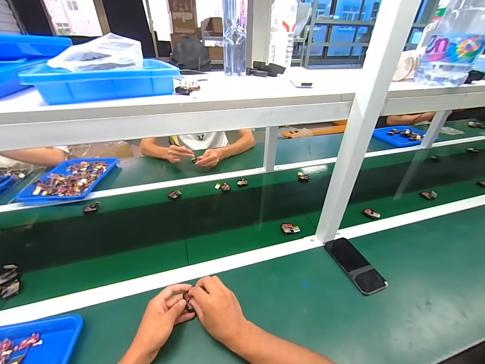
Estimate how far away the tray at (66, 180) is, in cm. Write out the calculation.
Opposite edges: (14, 199), (118, 160)
Real size ≈ 47.8 cm
Size in pixels = √((118 - 14)² + (199 - 160)²) = 111 px
Focal length ≈ 210 px
Distance = focal length × real size / size in pixels = 210 × 47.8 / 111 = 90.4 cm
